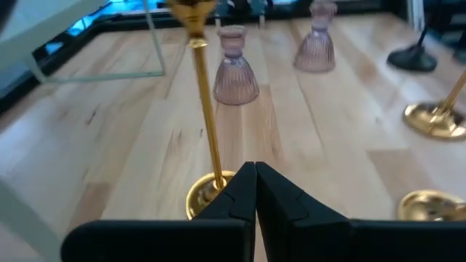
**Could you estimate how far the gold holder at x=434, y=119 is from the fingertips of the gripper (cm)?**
Approx. 27.8 cm.

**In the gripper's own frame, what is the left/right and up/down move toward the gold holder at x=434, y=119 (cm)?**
Right: 22.2 cm, down: 2.2 cm.

